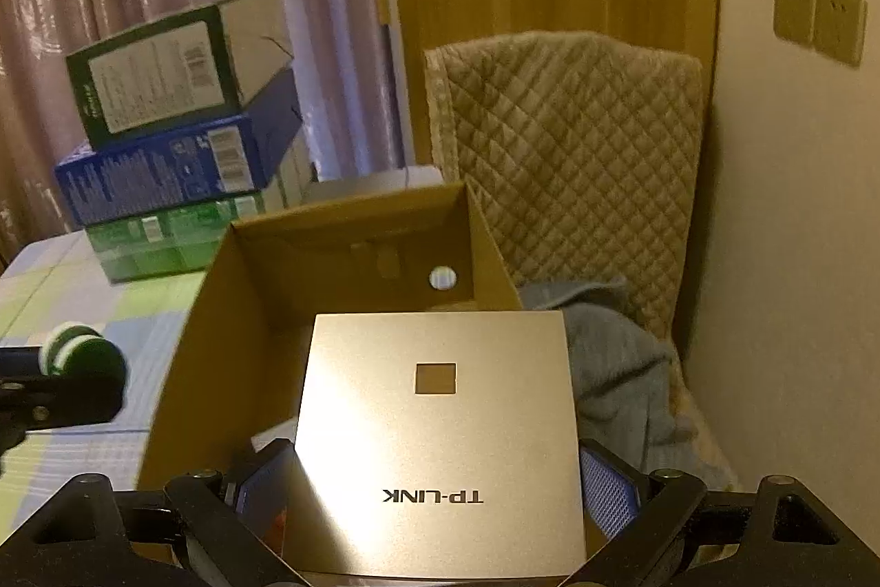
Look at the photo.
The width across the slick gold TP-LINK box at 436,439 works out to 76 millimetres.
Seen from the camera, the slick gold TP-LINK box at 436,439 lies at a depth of 134 millimetres.
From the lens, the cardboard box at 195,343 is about 323 millimetres away.
